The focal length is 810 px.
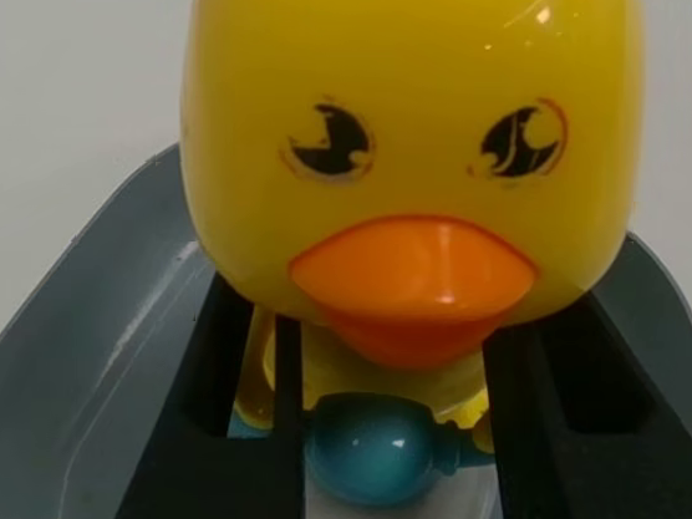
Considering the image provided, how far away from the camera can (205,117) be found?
0.083m

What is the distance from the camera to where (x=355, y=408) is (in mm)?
114

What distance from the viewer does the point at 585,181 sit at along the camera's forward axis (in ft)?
0.272

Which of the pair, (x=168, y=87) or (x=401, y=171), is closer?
(x=401, y=171)

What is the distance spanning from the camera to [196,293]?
0.195 m

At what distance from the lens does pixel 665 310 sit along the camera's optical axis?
0.568ft

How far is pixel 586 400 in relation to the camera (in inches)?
3.84

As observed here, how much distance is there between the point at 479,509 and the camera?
166 millimetres

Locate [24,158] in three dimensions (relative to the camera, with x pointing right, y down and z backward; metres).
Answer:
(-0.095, -0.030, -0.231)

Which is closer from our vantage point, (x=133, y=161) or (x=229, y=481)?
(x=229, y=481)

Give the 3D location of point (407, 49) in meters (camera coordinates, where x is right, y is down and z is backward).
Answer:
(0.006, -0.019, -0.073)

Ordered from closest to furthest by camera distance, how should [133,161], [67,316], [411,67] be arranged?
[411,67] < [67,316] < [133,161]

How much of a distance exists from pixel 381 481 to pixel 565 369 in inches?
1.21

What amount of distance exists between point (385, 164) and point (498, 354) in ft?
0.118

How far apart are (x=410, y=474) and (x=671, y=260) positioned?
0.382 ft

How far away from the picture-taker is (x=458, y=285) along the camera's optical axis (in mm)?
82

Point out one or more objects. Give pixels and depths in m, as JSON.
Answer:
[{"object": "duck toy", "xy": [410, 88], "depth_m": 0.075}, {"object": "grey dish", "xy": [41, 423], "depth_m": 0.171}]

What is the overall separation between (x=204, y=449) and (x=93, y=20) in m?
0.218
